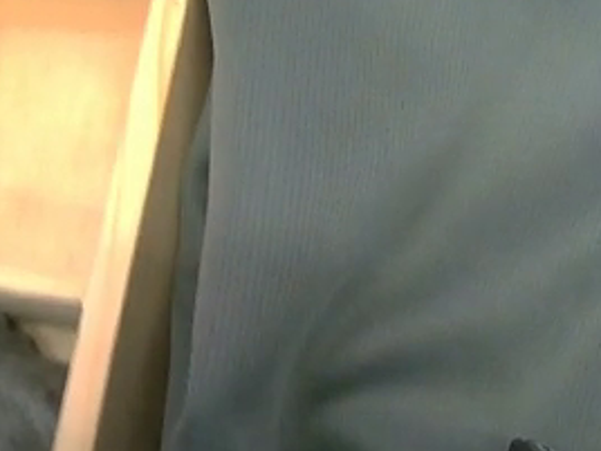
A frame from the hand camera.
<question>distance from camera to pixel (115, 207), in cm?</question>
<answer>14.7 cm</answer>
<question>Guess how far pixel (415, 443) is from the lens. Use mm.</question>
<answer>152 mm</answer>
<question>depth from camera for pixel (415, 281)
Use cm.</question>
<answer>15.8 cm</answer>
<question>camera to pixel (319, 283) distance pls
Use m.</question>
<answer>0.153 m</answer>
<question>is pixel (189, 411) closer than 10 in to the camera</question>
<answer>Yes</answer>
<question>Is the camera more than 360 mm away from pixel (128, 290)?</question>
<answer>No</answer>
